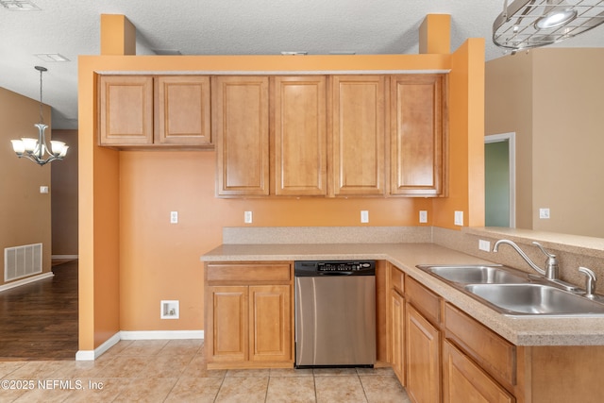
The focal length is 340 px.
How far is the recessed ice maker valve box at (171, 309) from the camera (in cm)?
335.7
